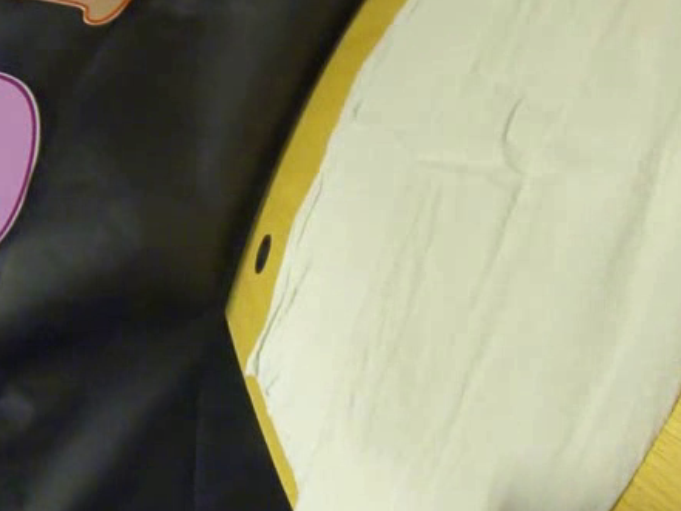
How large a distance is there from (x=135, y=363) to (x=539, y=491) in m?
0.634

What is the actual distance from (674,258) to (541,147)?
100 mm

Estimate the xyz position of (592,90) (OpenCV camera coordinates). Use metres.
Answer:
(0.108, -0.092, 0.195)

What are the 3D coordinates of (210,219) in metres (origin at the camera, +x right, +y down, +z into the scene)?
(-0.185, -0.061, 0.688)

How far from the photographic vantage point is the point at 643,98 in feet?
0.548

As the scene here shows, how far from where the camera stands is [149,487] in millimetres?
637

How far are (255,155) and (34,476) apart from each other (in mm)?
607

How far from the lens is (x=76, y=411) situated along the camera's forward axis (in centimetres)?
60.3

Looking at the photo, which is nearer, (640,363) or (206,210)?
(640,363)

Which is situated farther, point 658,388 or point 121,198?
point 121,198

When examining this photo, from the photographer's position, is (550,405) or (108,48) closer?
(550,405)

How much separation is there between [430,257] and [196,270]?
1.649 ft

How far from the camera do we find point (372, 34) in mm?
541

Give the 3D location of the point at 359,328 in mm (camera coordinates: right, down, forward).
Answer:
(12, 54, 320)

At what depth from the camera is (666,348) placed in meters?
0.129

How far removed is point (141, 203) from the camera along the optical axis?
2.052 feet

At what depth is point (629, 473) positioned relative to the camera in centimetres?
12.4

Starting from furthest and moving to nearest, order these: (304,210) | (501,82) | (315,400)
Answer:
1. (304,210)
2. (315,400)
3. (501,82)

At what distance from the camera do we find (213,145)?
657mm

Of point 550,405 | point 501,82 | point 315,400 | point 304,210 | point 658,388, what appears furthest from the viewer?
point 304,210

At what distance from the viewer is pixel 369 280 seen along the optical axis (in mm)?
329

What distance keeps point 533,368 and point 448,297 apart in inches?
2.90

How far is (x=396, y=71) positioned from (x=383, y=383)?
309 millimetres
